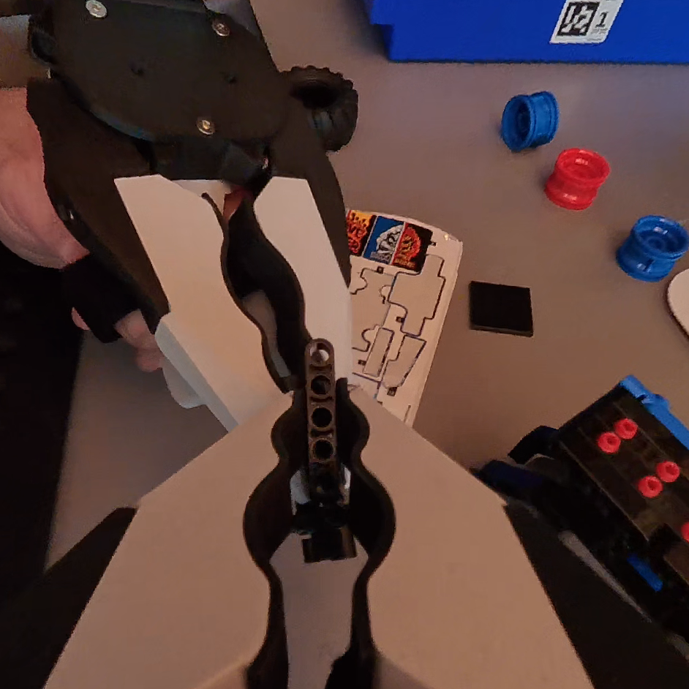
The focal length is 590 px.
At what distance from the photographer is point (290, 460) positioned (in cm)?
12.1

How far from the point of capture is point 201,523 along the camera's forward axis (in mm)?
86

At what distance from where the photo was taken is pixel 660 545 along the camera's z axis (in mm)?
153

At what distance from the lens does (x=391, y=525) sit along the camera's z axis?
0.09m

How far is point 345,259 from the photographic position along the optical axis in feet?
0.66

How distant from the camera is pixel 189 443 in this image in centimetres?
25.3

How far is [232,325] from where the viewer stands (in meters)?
0.17

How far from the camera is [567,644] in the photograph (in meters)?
0.07
